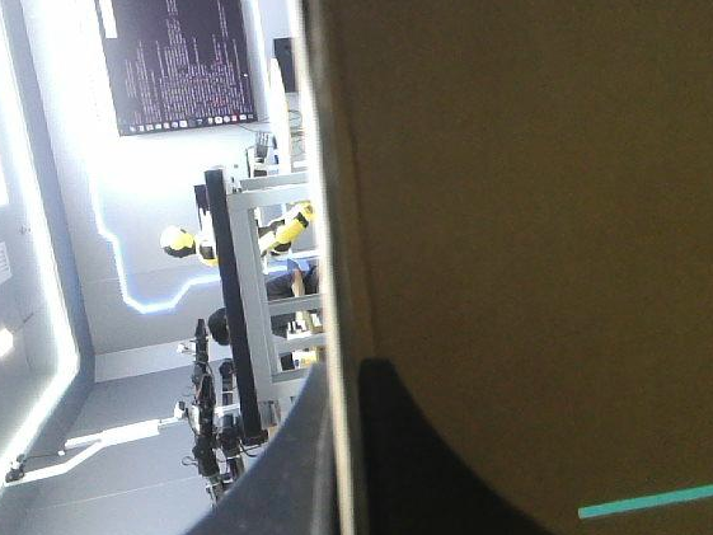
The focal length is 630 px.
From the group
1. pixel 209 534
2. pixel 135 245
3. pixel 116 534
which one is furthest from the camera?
pixel 135 245

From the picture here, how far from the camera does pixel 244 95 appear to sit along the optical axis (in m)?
4.578

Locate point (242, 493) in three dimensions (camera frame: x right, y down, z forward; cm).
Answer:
(-1.4, 2.7, 7.6)

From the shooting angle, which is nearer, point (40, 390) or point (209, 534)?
point (209, 534)

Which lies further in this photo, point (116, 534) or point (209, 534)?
point (116, 534)

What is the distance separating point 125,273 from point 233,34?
1.930m

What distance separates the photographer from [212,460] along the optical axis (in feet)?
6.243

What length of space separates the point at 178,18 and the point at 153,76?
44.6 cm

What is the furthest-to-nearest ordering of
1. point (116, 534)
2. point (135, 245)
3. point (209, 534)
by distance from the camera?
1. point (135, 245)
2. point (116, 534)
3. point (209, 534)

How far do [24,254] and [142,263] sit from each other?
83.3cm

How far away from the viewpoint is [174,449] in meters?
3.931

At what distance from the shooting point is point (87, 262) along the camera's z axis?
461.8cm

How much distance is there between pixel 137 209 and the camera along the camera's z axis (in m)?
4.603

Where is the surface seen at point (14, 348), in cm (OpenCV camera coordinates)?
(-209.6, 49.8, 387.7)

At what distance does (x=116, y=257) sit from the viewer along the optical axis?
4651mm

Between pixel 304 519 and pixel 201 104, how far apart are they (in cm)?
476.9

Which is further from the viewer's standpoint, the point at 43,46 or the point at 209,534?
the point at 43,46

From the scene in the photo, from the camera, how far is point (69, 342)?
174.75 inches

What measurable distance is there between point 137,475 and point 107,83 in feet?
8.676

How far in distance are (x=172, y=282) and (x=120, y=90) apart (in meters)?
1.443

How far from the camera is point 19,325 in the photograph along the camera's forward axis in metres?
3.956

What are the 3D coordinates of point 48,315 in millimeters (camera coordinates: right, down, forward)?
(-2087, 326, 4280)

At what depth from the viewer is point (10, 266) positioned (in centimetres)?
392.3
